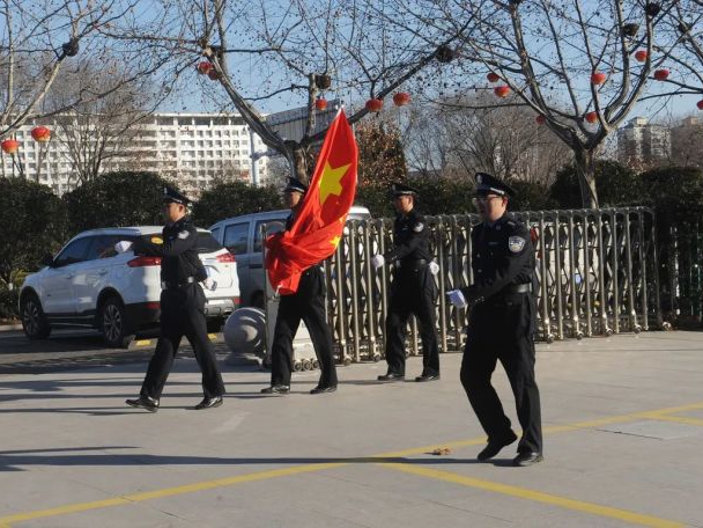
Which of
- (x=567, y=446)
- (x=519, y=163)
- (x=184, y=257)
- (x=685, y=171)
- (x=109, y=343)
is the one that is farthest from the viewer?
(x=519, y=163)

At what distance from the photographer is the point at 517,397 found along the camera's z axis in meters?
7.68

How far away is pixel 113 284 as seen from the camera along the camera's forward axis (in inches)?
647

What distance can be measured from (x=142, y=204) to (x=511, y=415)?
16272 millimetres

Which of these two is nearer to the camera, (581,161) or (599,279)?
(599,279)

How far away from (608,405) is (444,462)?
266 cm

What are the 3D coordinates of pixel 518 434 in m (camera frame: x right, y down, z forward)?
(1.26, 1.28, 8.84)

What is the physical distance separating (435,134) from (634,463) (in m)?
43.5

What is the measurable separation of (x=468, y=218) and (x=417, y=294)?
260 centimetres

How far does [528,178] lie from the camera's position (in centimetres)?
5007

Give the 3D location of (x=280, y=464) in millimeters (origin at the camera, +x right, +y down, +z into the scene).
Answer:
(-480, 1355, 7924)

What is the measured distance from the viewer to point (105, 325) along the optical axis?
16.6 metres

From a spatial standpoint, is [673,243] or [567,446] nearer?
[567,446]

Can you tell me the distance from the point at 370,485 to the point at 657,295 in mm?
9438

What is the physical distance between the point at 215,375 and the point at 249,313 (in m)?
2.88

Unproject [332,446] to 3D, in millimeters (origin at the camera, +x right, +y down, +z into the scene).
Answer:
(-138, 1320, 8507)

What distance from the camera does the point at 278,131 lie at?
20744mm

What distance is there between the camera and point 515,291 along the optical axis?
7.75 metres

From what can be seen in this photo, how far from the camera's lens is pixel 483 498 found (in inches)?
268

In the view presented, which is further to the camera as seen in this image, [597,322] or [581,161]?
[581,161]

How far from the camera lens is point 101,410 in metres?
10.6

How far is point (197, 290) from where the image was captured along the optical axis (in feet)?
33.8

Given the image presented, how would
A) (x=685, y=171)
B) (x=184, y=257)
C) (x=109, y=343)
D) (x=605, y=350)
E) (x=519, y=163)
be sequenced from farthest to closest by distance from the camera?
(x=519, y=163)
(x=685, y=171)
(x=109, y=343)
(x=605, y=350)
(x=184, y=257)
